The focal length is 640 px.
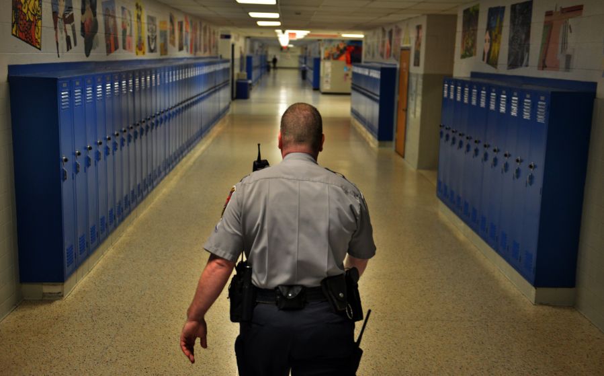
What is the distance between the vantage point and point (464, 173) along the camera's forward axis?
670 centimetres

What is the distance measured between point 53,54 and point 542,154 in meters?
3.93

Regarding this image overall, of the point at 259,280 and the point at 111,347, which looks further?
the point at 111,347

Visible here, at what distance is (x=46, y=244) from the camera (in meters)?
4.54

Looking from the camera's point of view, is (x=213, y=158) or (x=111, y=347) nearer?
(x=111, y=347)

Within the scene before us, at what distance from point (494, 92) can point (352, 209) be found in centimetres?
402

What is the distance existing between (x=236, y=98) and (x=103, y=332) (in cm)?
2096

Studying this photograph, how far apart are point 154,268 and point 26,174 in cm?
139

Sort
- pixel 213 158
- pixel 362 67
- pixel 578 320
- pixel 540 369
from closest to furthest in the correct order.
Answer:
pixel 540 369
pixel 578 320
pixel 213 158
pixel 362 67

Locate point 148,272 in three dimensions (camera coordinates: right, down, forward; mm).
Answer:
(-1266, 697, 5297)

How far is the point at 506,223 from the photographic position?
5.38 meters

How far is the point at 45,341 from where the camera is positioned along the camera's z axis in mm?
3965

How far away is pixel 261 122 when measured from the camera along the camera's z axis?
55.5ft

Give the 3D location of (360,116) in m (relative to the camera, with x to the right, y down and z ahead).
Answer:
(1.47, -1.79, 16.16)

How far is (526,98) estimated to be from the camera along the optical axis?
504 cm

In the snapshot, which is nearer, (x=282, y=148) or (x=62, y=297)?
(x=282, y=148)

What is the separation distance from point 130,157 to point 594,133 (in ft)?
14.2

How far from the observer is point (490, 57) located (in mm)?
7176

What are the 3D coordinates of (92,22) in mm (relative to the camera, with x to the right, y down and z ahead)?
(-2093, -1650, 6426)

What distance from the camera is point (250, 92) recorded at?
27781 millimetres

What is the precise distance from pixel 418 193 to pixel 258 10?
410 cm

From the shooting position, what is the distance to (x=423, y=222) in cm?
718

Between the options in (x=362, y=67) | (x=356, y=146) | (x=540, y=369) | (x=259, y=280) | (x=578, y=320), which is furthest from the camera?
(x=362, y=67)
